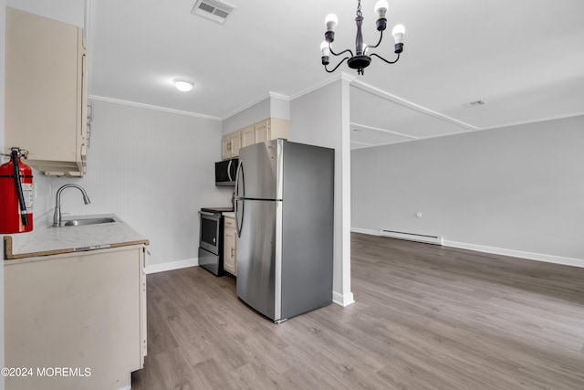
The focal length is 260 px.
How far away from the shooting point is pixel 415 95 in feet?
11.8

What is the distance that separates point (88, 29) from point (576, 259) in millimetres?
7343

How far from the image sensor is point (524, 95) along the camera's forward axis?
11.8 ft

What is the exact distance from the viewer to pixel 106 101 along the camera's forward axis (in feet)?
11.9

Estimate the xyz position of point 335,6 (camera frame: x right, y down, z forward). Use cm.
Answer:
(31, -135, 184)

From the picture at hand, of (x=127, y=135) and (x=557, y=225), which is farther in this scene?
(x=557, y=225)

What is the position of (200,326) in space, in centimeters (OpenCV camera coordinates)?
(-86, 123, 241)

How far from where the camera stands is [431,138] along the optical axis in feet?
20.5

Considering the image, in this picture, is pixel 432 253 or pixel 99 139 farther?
pixel 432 253

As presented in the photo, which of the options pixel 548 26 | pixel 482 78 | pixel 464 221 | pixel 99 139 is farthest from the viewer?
pixel 464 221

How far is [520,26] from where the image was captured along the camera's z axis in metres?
2.08

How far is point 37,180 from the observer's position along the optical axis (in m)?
2.29

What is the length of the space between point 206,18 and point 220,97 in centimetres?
168

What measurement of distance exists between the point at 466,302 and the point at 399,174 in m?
4.33

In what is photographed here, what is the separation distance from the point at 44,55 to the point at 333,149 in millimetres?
2394

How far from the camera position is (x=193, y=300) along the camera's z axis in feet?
9.78

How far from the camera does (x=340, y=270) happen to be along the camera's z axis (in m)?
2.87

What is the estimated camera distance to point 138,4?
182 cm

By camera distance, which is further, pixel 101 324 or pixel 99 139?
pixel 99 139

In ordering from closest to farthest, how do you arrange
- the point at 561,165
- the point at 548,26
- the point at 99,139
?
the point at 548,26 < the point at 99,139 < the point at 561,165

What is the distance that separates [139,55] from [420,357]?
3.66m

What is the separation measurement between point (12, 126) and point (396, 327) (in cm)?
310

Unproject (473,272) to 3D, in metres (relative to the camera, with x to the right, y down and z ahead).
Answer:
(2.90, 1.24, 4.10)
